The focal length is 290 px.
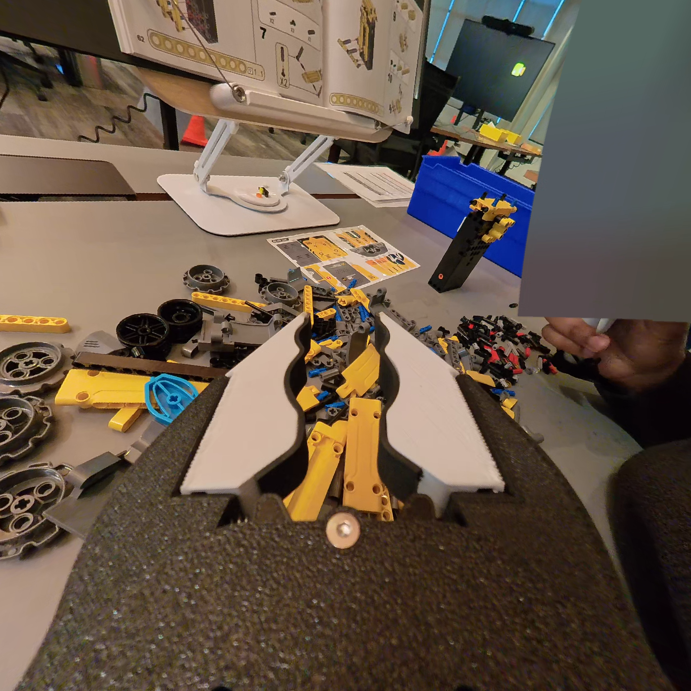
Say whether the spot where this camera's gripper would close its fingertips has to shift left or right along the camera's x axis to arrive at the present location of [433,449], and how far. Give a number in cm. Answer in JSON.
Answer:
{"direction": "right", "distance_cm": 2.1}

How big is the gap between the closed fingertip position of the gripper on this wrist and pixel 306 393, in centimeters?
8.4

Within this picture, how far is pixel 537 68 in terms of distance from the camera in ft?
13.531

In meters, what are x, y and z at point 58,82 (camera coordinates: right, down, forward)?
(-2.543, -2.329, 2.569)

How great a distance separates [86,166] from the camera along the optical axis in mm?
367

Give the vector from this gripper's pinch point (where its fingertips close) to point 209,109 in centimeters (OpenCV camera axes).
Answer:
(-11.8, -19.0, 9.8)

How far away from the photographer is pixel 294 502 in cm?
16.0

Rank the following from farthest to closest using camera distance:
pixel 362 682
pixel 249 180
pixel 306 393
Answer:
1. pixel 249 180
2. pixel 306 393
3. pixel 362 682

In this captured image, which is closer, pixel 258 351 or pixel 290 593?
pixel 290 593

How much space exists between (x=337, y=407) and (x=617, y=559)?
0.227 m

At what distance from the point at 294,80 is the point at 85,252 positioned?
0.838 feet

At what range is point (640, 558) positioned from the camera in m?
0.197

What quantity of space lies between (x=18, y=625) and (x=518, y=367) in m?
0.399

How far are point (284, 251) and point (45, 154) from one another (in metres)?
0.315

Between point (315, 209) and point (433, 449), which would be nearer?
point (433, 449)

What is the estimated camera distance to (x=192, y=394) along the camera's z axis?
17.9 cm

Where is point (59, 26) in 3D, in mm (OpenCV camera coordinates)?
(-176, -197, 179)

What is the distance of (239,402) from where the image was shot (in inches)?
3.30

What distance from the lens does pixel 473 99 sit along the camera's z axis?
4676 mm

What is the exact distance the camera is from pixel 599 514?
0.750 feet

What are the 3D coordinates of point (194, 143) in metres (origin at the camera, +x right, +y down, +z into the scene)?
(-1.260, -1.690, 2.420)

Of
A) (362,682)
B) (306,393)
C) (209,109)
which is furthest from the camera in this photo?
(209,109)

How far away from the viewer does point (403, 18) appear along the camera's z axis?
34.3cm

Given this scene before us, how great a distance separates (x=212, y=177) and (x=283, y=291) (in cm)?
28.8

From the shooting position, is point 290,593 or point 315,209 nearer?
point 290,593

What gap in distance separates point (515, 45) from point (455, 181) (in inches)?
229.78

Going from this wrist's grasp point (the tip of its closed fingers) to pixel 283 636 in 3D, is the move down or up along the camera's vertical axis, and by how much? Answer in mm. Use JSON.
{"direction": "down", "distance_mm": 55}
